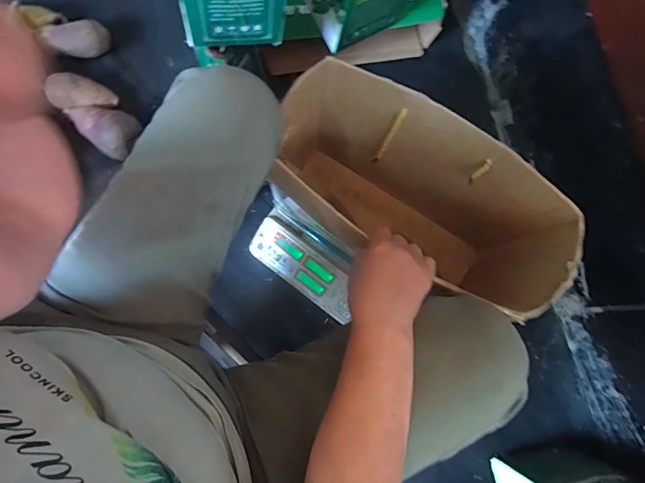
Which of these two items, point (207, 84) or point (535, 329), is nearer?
point (207, 84)

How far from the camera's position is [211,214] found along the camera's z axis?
0.363 meters

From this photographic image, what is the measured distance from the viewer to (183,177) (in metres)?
0.333

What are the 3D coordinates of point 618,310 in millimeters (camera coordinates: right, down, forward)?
(454, 107, 633)

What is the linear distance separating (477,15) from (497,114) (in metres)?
0.211

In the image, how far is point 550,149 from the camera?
0.704 meters

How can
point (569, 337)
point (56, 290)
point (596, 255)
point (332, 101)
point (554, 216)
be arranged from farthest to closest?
point (569, 337)
point (596, 255)
point (332, 101)
point (554, 216)
point (56, 290)

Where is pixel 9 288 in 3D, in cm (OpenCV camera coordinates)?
(-9.2, 1.4, 10.6)

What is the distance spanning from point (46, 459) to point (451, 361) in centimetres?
31.3

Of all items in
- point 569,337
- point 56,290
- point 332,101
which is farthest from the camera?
point 569,337

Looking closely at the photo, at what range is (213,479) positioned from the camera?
305 mm

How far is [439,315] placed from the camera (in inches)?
15.41

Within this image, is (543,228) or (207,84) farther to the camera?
(543,228)

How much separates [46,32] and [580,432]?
4.212 feet

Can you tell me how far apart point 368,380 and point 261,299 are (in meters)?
0.457

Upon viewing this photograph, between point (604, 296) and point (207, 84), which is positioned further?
point (604, 296)

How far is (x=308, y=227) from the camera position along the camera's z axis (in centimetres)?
71.9

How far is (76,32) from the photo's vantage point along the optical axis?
29.84 inches

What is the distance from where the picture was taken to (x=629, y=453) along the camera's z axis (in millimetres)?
668

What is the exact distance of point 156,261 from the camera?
352 mm

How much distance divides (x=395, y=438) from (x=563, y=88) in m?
0.623

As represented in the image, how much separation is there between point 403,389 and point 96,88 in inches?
31.30

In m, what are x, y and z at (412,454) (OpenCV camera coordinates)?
(0.080, 0.194, 0.358)
